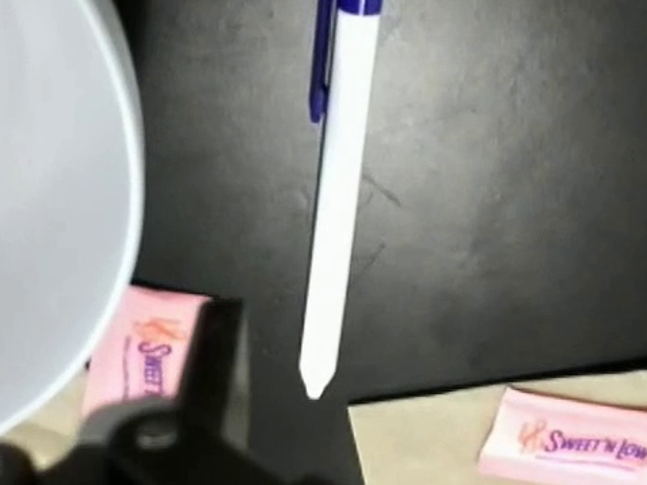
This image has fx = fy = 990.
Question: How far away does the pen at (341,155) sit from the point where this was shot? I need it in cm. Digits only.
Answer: 24.6

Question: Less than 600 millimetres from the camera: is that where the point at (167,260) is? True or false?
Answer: True

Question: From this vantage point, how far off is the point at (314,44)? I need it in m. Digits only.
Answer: 0.245

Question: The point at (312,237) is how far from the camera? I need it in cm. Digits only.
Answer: 27.6

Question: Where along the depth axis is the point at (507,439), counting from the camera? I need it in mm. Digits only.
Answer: 317

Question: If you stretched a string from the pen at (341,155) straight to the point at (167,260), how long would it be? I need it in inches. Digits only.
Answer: 2.7

